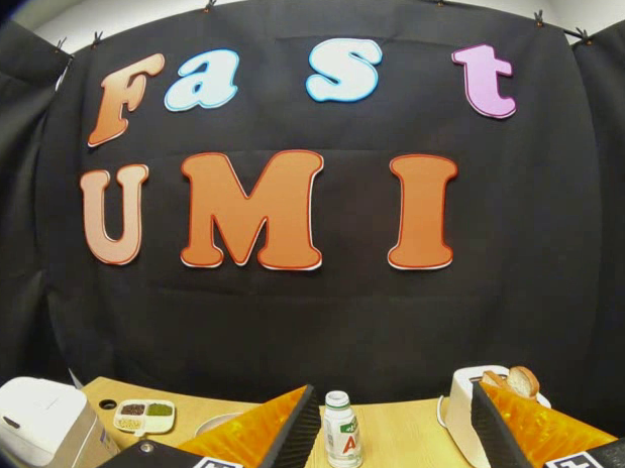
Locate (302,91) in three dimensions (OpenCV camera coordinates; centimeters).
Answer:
(-4.6, -42.0, 77.7)

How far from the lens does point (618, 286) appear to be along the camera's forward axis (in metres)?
0.56

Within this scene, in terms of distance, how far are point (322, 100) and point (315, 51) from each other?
0.615ft

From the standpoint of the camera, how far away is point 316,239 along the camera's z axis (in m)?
0.77

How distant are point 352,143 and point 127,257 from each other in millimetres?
716

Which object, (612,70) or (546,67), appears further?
(546,67)

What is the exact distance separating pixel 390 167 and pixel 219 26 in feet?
2.51

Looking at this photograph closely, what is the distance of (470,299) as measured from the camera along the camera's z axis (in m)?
0.74

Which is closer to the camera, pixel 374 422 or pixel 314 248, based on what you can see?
pixel 374 422

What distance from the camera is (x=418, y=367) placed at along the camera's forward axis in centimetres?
75.5

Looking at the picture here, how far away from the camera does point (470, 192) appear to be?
744 millimetres

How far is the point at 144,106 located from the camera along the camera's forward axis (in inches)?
32.28

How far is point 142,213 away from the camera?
0.82 meters

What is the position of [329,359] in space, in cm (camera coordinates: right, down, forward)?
(3.1, 36.2, 77.5)

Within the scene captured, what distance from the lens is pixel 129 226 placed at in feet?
2.72

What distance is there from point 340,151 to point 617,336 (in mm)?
935
